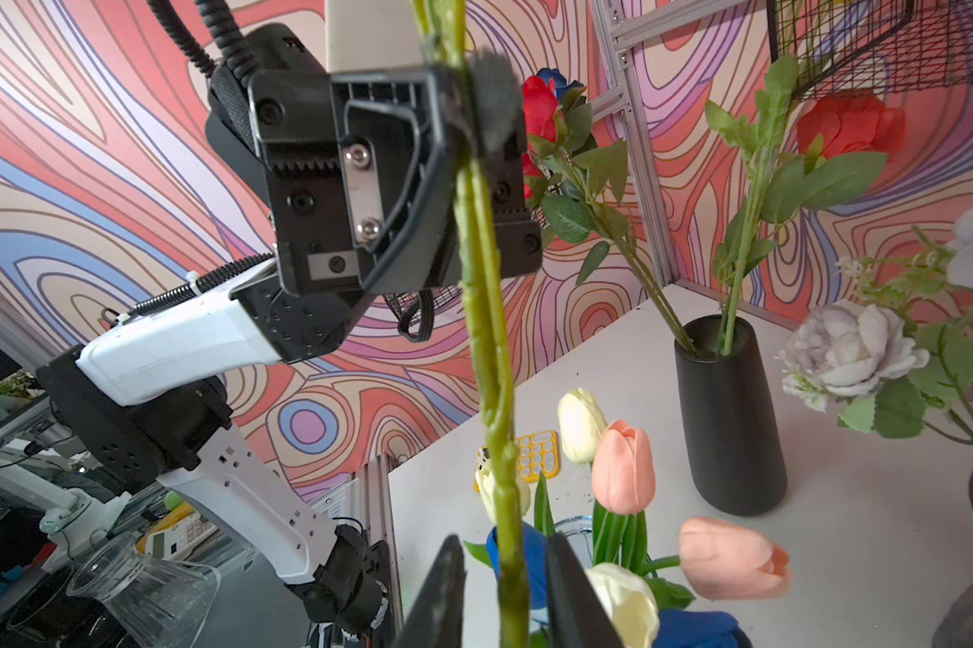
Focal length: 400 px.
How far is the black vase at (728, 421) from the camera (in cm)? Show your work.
True size ≈ 22.7 cm
Endpoints: (707, 315), (747, 516)
Apparent size = √((747 − 707)² + (516 − 315)²) = 205 px
Distance from the camera = focal length × true size ÷ apparent size = 400 × 22.7 ÷ 205 = 44.3 cm
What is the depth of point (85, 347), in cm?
32.0
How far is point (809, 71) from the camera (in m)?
0.34
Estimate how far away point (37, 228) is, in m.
0.54
